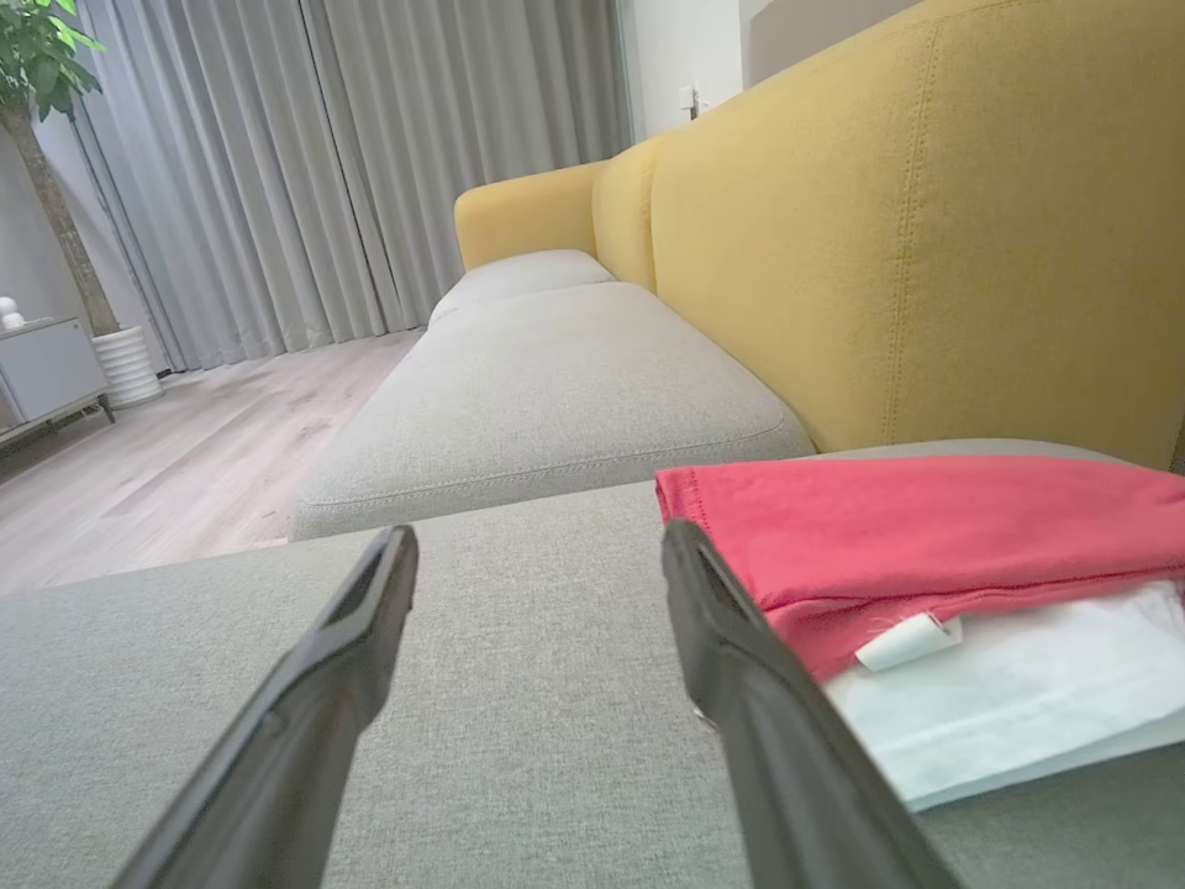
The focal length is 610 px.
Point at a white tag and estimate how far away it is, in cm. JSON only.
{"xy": [917, 637], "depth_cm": 19.3}
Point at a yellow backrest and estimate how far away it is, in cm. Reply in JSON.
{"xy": [944, 211], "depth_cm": 46.8}
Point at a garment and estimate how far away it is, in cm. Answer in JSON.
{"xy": [862, 541], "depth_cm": 22.9}
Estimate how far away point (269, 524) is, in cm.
142.7
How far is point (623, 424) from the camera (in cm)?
62.3
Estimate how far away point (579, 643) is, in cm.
27.8
